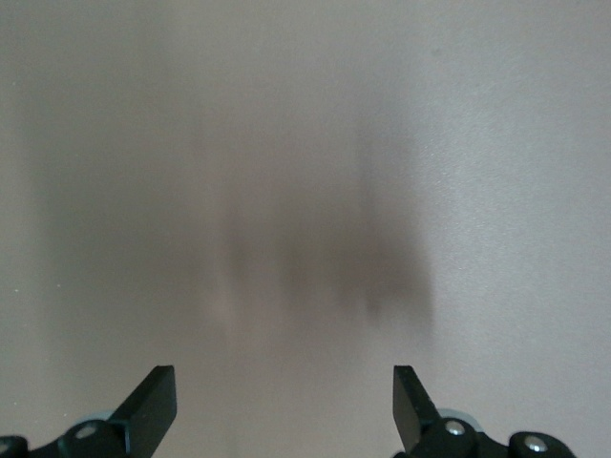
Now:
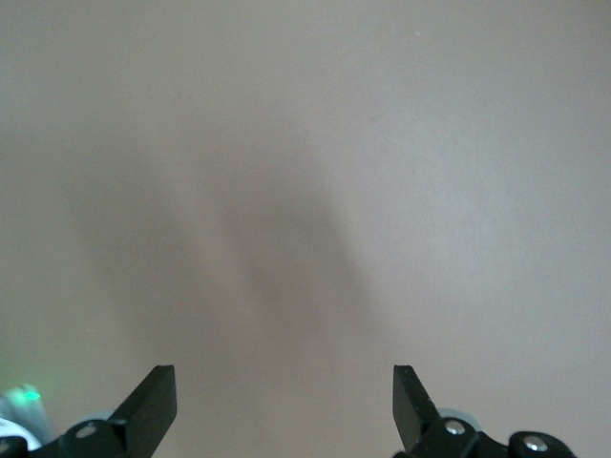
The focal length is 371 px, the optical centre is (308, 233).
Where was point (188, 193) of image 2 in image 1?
[54, 74]
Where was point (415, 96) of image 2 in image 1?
[546, 39]
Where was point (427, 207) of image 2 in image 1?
[469, 270]
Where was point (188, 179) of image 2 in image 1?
[60, 49]
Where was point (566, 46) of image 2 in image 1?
out of view
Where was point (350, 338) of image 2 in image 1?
[245, 430]
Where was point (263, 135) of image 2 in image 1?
[217, 13]
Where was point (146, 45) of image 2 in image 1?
out of view
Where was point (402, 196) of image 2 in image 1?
[431, 230]
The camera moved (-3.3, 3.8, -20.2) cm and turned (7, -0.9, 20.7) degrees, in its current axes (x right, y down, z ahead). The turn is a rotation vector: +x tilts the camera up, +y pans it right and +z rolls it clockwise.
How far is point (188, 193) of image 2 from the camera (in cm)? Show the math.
Match in image 1: (54, 74)
Lens distortion: small
Corrected for the turn = (54, 74) rotated by (-7, 0.9, -20.7) degrees = (39, 219)
Shift in x = 39 - 188 = -149 px
Pixels from centre = 39 - 308 = -269 px
Depth = (focal length * move right - pixels from centre * move ahead) / shift = (371 * (-3.3) - (-269) * (-20.2)) / (-149) = (-1224.3 - 5433.8) / (-149) = -6658.1 / (-149) = 44.7 cm
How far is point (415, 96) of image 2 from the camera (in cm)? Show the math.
Match in image 1: (546, 39)
Lens distortion: small
Corrected for the turn = (546, 39) rotated by (-7, 0.9, -20.7) degrees = (467, 25)
Shift in y = 25 - 96 = -71 px
Pixels from centre = 25 - 233 = -208 px
Depth = (focal length * move down - pixels from centre * move ahead) / shift = (371 * 3.8 - (-208) * (-20.2)) / (-71) = (1409.8 - 4201.6) / (-71) = -2791.8 / (-71) = 39.3 cm
